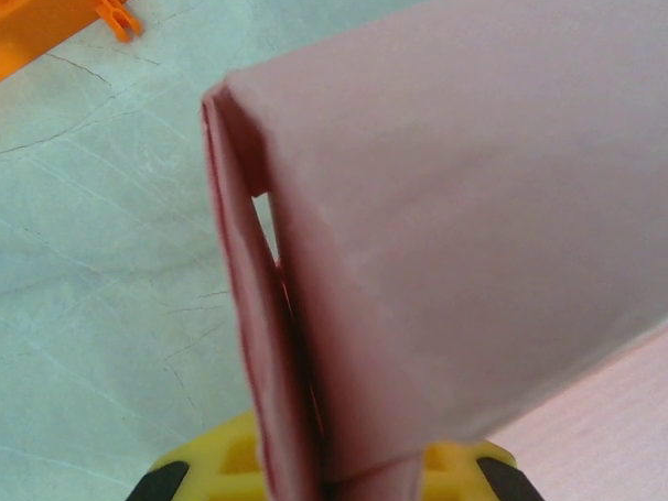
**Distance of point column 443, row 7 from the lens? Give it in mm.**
161 millimeters, roughly.

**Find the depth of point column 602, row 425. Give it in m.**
0.138 meters, roughly.

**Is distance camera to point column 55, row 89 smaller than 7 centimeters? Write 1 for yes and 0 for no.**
0

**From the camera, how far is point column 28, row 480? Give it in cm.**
About 12.0 centimeters.

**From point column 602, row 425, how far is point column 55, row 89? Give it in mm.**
approx 208 millimeters

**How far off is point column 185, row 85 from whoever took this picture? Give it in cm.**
Roughly 14.5 centimeters from the viewpoint.

